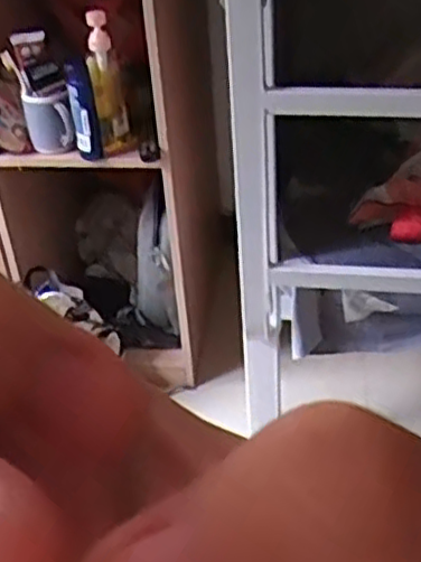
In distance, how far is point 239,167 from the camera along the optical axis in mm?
1033

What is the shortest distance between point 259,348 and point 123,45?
819mm

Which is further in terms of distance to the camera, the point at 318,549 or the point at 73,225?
the point at 73,225

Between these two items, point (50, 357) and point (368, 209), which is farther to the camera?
point (368, 209)

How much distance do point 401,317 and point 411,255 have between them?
102 millimetres

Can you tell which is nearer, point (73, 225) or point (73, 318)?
point (73, 318)

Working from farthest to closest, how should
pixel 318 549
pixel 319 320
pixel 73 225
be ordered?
pixel 73 225
pixel 319 320
pixel 318 549

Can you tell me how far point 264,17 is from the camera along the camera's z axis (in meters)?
0.93

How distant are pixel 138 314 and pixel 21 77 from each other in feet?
1.99

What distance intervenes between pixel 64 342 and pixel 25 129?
4.481 feet

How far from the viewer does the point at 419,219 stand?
1.18 m

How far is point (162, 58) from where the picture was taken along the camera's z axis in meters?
1.24

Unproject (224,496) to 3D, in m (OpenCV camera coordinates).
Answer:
(0.001, 0.021, 0.074)

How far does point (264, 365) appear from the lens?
4.381 feet

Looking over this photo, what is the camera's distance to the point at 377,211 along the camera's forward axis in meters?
1.23

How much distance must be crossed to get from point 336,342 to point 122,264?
29.49 inches

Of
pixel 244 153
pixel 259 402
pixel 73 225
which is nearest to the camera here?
pixel 244 153

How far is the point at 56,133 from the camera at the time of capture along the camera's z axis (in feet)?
4.49

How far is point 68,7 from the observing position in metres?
1.52

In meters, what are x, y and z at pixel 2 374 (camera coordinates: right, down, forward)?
(-0.022, 0.010, 0.081)

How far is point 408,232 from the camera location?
3.918 feet

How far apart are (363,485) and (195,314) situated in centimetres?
150.1

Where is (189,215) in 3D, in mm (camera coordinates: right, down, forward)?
(-40, -126, 1430)
